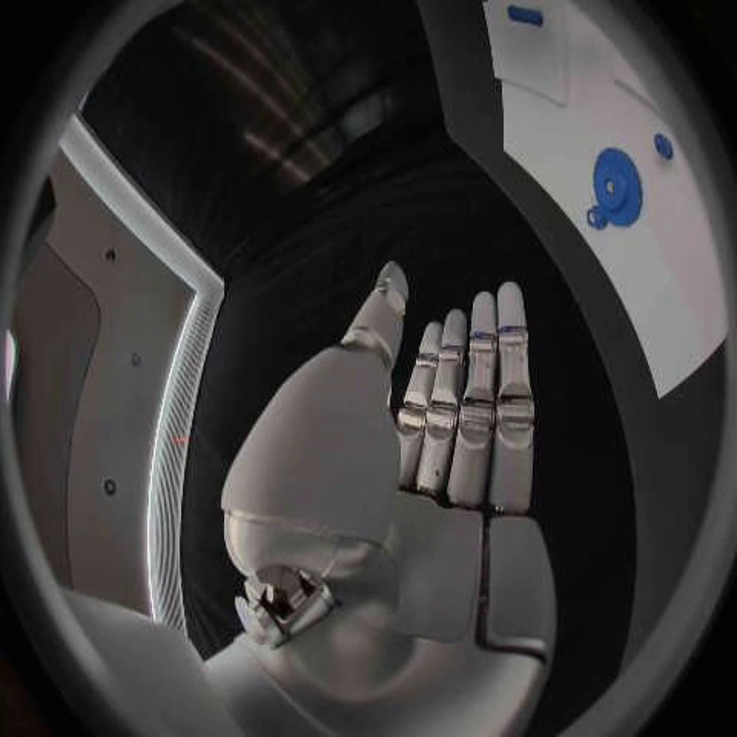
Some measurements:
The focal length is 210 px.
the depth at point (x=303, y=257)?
Point (x=303, y=257) lies at roughly 117.7 cm from the camera.
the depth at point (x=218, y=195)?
Point (x=218, y=195) lies at roughly 109.0 cm from the camera.
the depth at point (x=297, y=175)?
Point (x=297, y=175) lies at roughly 109.8 cm from the camera.
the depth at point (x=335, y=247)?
Point (x=335, y=247) lies at roughly 106.0 cm from the camera.
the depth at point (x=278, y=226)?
Point (x=278, y=226) lies at roughly 140.9 cm from the camera.
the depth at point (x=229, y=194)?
Point (x=229, y=194) lies at roughly 110.4 cm from the camera.
